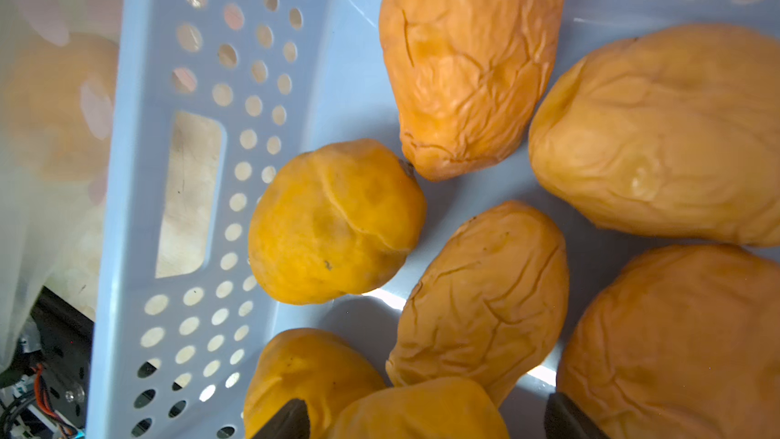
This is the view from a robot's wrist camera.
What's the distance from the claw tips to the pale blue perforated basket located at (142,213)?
approx. 12.9 cm

